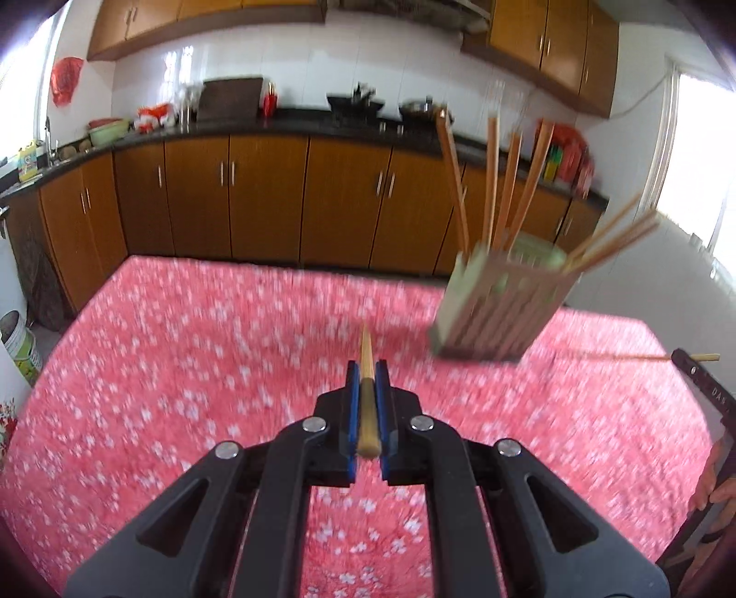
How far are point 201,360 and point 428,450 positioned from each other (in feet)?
0.86

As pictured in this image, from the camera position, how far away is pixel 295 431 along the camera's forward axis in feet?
0.23

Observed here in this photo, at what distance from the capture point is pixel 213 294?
0.33 meters

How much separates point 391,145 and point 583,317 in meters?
1.07

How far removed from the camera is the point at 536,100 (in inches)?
55.89

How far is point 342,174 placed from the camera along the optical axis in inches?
48.11

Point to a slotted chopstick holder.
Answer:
(497, 308)

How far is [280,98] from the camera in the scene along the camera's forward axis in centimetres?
137.4

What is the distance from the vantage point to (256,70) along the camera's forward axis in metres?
1.22

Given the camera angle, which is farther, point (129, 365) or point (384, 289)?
point (384, 289)

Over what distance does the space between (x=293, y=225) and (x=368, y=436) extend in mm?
1396

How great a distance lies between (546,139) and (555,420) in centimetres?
29.7

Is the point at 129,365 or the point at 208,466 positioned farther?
the point at 129,365

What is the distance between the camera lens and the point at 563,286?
0.808 feet

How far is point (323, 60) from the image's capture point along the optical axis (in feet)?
4.11

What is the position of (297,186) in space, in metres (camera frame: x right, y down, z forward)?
(-0.326, -0.537, 1.233)

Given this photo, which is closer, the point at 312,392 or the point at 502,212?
the point at 502,212

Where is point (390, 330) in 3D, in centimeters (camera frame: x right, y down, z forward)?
(2.9, 3.7, 33.9)
